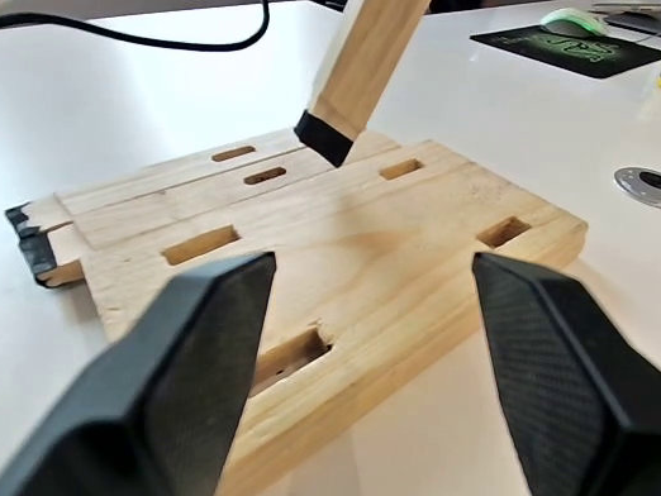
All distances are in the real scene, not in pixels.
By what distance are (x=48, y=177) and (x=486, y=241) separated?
300 mm

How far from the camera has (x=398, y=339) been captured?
153mm

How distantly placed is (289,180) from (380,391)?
14.7 centimetres

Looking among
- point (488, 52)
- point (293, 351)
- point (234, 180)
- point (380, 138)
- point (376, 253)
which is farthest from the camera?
point (488, 52)

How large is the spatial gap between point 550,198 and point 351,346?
214 millimetres

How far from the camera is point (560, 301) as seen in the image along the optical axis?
0.066m

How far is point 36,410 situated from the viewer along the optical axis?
15.8 centimetres

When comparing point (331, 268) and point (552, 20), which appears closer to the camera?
point (331, 268)

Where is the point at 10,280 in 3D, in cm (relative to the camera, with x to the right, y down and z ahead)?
(-16.3, 1.7, 21.2)

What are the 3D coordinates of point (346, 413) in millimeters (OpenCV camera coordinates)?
(6, 63, 146)

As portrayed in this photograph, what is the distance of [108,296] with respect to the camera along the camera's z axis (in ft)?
0.565

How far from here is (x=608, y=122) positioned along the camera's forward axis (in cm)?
38.7

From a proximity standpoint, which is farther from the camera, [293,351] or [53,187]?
[53,187]

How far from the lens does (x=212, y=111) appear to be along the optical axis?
0.385 meters

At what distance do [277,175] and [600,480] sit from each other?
9.48 inches

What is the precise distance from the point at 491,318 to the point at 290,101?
1.218ft

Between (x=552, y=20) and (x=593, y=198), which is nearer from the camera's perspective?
(x=593, y=198)

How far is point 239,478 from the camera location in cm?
12.6

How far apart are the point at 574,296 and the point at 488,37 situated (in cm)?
73.6

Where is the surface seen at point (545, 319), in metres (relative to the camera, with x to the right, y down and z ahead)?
(0.038, 0.013, 0.065)

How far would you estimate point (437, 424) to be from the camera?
0.151 metres

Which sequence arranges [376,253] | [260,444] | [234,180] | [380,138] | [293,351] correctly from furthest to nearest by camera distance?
[380,138], [234,180], [376,253], [293,351], [260,444]

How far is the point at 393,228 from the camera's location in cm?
20.8
